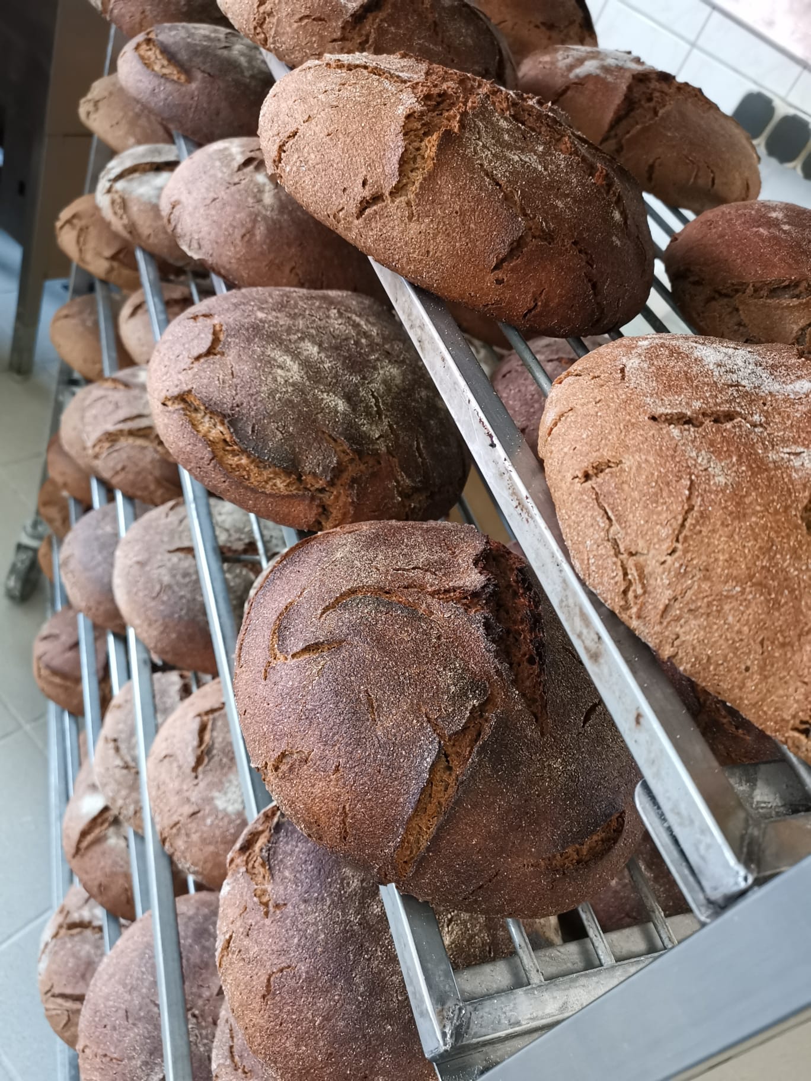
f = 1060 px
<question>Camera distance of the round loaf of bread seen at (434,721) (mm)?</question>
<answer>533 millimetres, roughly.</answer>
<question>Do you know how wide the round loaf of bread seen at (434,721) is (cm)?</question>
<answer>23.6 centimetres</answer>
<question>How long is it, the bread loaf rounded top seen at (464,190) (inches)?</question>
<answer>I'd guess 9.6 inches.</answer>
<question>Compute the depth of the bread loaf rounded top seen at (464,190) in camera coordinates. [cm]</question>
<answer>Roughly 59.6 centimetres from the viewpoint.</answer>
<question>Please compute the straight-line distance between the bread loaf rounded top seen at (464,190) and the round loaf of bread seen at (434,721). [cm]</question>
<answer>Somewhere around 29.5 centimetres.</answer>
